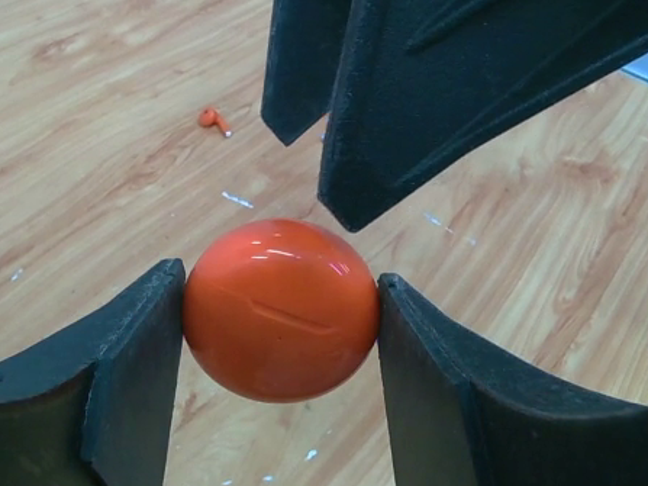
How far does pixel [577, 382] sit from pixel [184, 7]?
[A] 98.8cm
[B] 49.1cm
B
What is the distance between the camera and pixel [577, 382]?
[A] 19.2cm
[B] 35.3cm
B
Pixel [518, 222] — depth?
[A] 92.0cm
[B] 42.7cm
B
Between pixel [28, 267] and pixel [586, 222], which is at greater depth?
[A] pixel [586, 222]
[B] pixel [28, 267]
A
